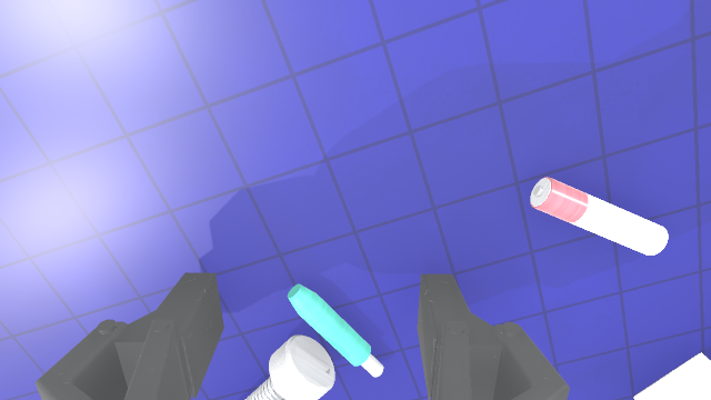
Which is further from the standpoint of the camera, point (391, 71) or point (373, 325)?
point (373, 325)

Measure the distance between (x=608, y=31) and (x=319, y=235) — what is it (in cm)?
10.5

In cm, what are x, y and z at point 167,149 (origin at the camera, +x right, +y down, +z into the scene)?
(-5.8, -1.6, 14.3)

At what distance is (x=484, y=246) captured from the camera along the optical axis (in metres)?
0.158

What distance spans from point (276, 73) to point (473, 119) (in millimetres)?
60

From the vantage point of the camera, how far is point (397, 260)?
160mm

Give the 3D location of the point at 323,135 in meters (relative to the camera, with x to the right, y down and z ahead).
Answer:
(-0.010, -0.020, 0.141)

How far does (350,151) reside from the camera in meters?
0.143

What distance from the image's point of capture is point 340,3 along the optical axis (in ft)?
0.410

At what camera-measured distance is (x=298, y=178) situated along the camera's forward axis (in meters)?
0.147

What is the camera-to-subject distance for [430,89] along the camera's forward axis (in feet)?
0.442

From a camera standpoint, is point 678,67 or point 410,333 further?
point 410,333

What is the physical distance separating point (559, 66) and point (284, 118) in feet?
0.265

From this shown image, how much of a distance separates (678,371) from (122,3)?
0.229m

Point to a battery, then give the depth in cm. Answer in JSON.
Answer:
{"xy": [598, 217], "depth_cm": 14.1}

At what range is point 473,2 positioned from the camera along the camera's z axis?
12.5 centimetres

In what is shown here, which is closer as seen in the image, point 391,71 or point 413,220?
point 391,71

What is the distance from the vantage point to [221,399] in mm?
188

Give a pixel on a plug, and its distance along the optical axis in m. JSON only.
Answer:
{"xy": [333, 329], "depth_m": 0.162}
